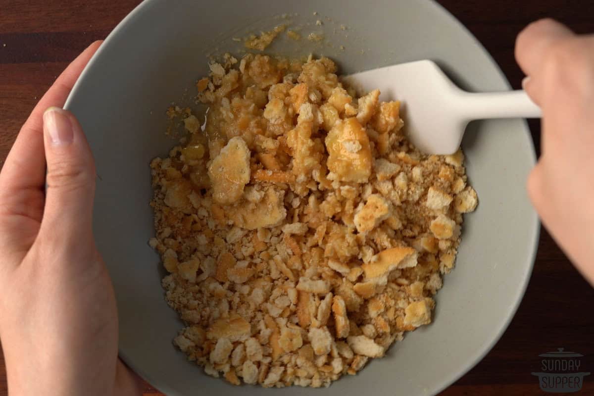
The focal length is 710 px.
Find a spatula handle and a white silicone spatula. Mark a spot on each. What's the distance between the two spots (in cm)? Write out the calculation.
Spatula handle: at (499, 106), depth ≈ 32.5 cm
White silicone spatula: at (439, 103), depth ≈ 34.6 cm
Difference in the image plane ≈ 2.3 cm
Depth difference = 34.6 - 32.5 = 2.1 cm
Distance = sqrt(difference in the image plane^2 + depth difference^2) = sqrt(2.3^2 + 2.1^2) = 3.1 cm
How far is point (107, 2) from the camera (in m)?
0.392
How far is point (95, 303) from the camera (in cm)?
31.0
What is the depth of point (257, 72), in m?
0.374
